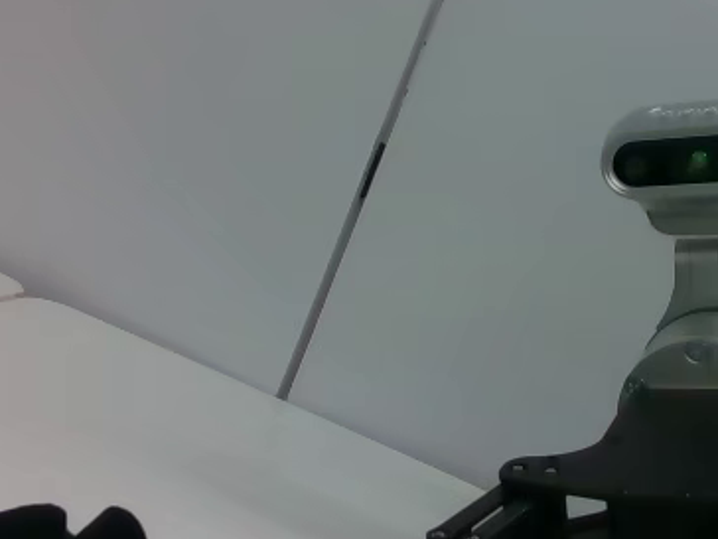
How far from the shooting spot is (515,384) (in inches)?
33.86

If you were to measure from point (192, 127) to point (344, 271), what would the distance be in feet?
0.523

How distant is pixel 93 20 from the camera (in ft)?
3.039

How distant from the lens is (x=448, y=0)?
86.0cm

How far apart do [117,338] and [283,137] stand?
19.0cm

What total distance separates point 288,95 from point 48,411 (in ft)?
1.039

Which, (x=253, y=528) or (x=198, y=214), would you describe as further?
(x=198, y=214)

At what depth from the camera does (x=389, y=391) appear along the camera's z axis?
34.70 inches

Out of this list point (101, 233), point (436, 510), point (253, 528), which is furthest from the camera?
point (101, 233)

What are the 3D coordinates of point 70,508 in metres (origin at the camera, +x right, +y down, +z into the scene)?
(-0.137, 0.113, 0.578)

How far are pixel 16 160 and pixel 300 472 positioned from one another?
369 millimetres

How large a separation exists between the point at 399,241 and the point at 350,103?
108mm

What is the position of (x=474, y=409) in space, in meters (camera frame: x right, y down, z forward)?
(0.084, 0.102, 0.868)

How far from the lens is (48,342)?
806mm

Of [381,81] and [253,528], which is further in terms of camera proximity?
[381,81]

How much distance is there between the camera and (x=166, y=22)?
0.912m

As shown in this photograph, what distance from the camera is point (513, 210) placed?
0.855 meters

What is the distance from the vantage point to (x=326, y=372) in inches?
35.07

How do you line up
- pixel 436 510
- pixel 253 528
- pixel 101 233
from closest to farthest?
pixel 253 528 < pixel 436 510 < pixel 101 233

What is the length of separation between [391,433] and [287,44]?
0.297 m

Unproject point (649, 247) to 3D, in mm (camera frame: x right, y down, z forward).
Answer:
(203, -15, 831)

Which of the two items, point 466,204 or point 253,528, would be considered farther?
point 466,204

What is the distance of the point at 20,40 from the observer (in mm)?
942
